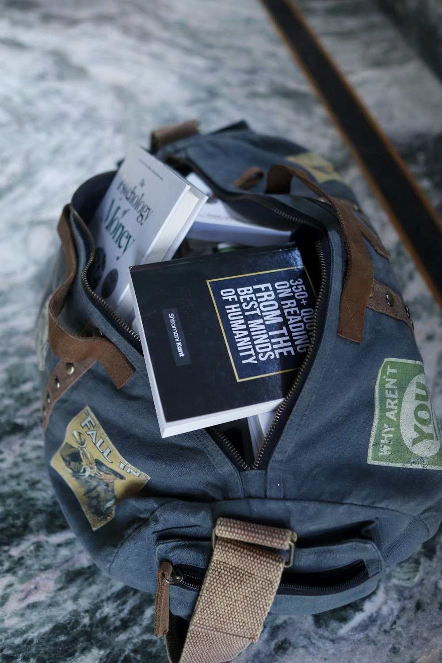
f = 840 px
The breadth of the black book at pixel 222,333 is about 15 cm.
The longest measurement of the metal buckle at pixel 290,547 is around 6 cm.
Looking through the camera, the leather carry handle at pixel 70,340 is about 66 cm away.
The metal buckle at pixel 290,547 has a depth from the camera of 64 cm.
